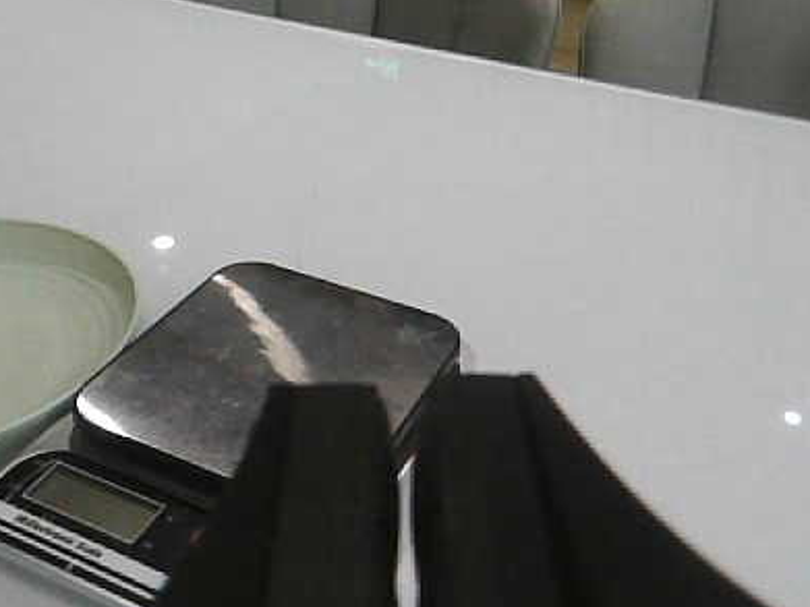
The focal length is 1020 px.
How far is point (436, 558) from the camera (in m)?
0.085
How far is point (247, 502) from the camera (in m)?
0.089
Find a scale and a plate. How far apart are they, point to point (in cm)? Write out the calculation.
Scale: pixel (100, 508), depth ≈ 40.1 cm
Plate: pixel (52, 293), depth ≈ 56.0 cm
Offset across the image ≈ 9.6 cm
Depth offset = 56.0 - 40.1 = 15.9 cm
Straight-line distance = √(offset across the image² + depth offset²) = √(9.6² + 15.9²) = 18.6 cm
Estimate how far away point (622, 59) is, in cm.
108.9
